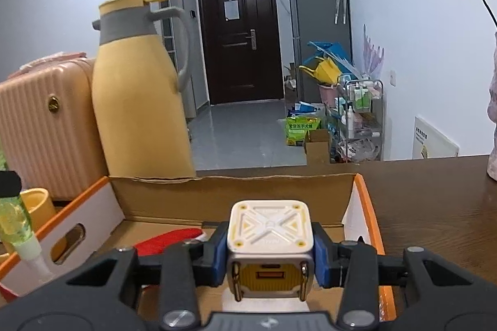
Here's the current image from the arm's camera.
> Can you tell how far the cardboard box located at x=316, y=141 is from the camera? Say it as you would aloud.
two thousand eighty-nine millimetres
> For a two-finger grasp, how wide is the cream cube-shaped gadget? Say it as you would aloud.
thirty-two millimetres
> Please compute the straight-line distance between the cardboard box located at x=316, y=141 and the cream cube-shaped gadget located at x=270, y=233. Say it as you would aloud.
one thousand nine hundred ninety-seven millimetres
